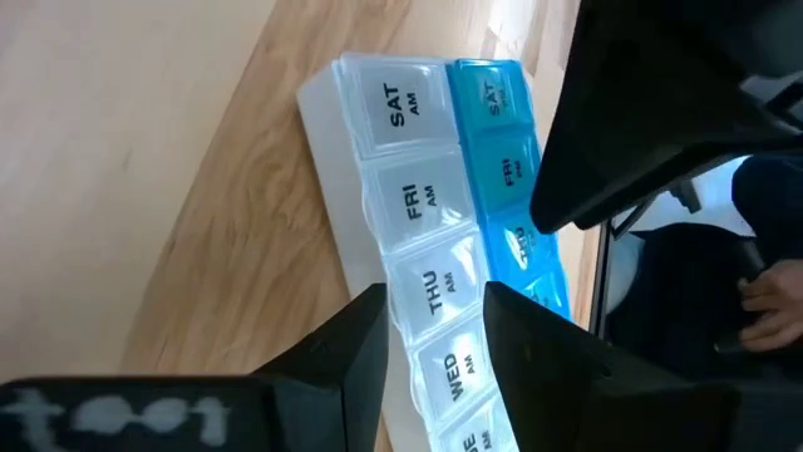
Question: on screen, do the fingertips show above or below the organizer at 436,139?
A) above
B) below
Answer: B)

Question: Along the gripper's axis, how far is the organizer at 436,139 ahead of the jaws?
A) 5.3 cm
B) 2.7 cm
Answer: B)

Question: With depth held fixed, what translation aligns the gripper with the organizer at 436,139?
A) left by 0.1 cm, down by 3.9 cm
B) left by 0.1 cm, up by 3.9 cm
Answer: B)

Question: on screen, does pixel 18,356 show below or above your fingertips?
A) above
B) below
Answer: B)

